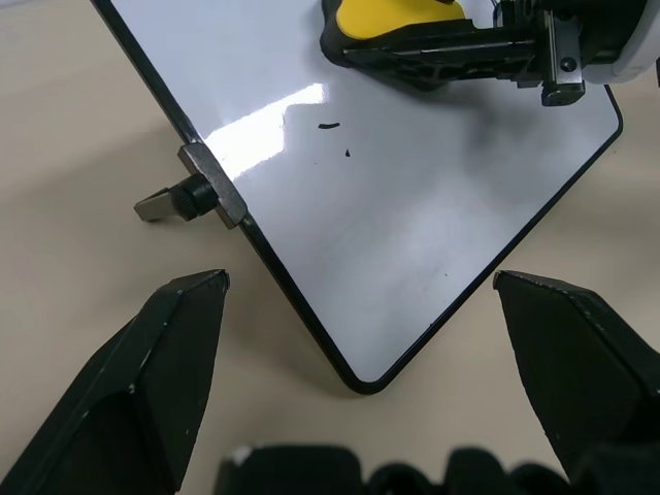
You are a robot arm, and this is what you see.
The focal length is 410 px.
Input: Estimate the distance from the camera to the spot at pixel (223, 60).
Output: 14.8 centimeters
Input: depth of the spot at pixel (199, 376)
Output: 8.2 centimeters
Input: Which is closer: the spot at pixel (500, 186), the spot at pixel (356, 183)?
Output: the spot at pixel (356, 183)
